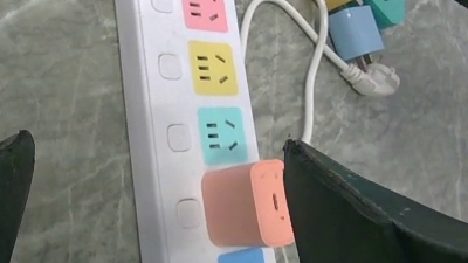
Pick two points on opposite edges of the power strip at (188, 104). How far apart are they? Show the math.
True size ≈ 8.0 cm
Edges: (126, 111), (250, 98)
Size in pixels = √((250 − 126)² + (111 − 98)²) = 125 px
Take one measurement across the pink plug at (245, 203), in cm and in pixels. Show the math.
True size ≈ 3.9 cm
Edges: (240, 166), (252, 245)
Size in pixels = √((252 − 240)² + (245 − 166)²) = 80 px
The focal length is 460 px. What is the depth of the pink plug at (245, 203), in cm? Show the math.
Depth = focal length × true size ÷ size in pixels = 460 × 3.9 ÷ 80 = 22.4 cm
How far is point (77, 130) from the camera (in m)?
0.26
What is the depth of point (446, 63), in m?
0.52
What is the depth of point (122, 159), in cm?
26.9
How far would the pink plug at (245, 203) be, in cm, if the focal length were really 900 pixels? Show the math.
Depth = focal length × true size ÷ size in pixels = 900 × 3.9 ÷ 80 = 43.9 cm
